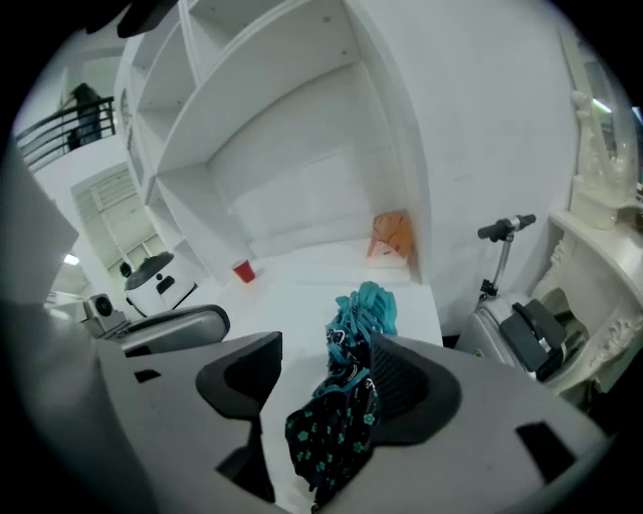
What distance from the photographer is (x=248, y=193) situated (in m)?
0.590

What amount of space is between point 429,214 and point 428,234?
3.8 centimetres

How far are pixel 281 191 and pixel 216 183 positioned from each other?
0.375 m

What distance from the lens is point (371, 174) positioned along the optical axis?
0.426 m

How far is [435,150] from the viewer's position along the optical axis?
0.319 meters

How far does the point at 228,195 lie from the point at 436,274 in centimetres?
96.8

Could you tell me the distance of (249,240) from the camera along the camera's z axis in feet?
2.412

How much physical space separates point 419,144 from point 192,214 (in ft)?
2.551

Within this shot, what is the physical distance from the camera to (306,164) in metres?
0.468

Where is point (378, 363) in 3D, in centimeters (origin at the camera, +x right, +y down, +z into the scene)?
(4.0, 7.8, 9.7)

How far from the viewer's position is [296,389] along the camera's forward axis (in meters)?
0.197

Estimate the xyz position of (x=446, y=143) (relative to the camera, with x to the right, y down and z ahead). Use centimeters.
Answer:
(34.2, -32.8, 29.6)

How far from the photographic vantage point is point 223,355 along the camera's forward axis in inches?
2.46

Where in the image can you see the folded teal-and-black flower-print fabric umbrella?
(348, 402)

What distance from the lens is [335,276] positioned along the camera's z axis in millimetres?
409

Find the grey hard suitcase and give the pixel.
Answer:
(524, 337)

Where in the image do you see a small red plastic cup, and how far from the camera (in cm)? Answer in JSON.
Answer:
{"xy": [242, 270], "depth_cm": 52.7}

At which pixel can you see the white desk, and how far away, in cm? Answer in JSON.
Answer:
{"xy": [290, 301], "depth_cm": 38.5}

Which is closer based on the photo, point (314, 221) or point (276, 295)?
point (276, 295)

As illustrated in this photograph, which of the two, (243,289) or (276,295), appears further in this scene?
(243,289)

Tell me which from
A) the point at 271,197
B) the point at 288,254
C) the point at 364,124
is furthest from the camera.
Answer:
the point at 288,254
